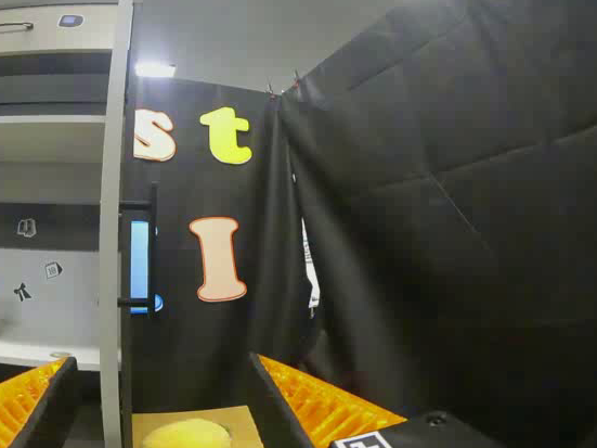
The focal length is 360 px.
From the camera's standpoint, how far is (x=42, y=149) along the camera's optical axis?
1.746 ft

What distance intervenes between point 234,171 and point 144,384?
822 millimetres

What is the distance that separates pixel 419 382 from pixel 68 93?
115.2 cm

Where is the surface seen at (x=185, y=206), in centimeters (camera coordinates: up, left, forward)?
(6.0, 34.2, 101.5)

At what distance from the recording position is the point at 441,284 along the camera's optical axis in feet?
2.483

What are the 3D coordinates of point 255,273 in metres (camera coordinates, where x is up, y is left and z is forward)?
(-0.179, 0.134, 1.093)

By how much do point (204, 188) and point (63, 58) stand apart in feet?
2.139

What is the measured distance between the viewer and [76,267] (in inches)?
24.28

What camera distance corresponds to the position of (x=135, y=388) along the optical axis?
0.803 metres

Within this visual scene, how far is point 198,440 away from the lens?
0.543m

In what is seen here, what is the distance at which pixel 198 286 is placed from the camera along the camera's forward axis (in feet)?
3.195

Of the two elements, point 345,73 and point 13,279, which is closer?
point 13,279

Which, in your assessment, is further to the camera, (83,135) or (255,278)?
(255,278)

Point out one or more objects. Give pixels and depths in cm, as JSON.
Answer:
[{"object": "round yellow coaster", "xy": [186, 445], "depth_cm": 52.6}]

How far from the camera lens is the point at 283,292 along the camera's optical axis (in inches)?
44.03

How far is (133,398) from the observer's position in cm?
79.3

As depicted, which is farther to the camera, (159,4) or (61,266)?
(159,4)

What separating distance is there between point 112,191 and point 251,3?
7.270 ft
